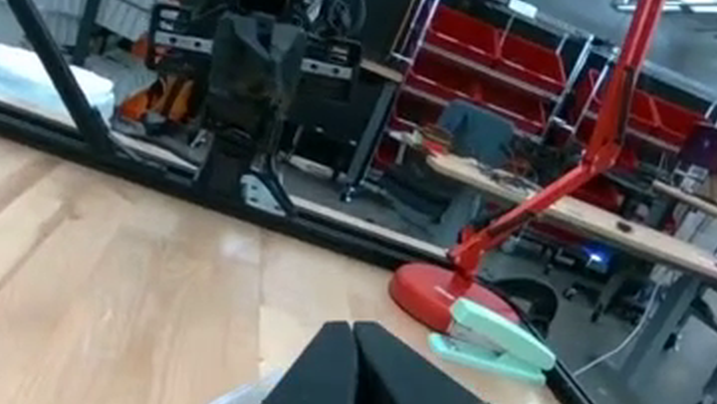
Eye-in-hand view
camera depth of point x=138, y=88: 2.95 metres
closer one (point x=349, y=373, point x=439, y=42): point x=349, y=373
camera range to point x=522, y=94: 4.69 metres
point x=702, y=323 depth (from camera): 3.83 metres
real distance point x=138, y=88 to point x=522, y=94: 2.78 metres
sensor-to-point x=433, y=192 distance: 3.65 metres
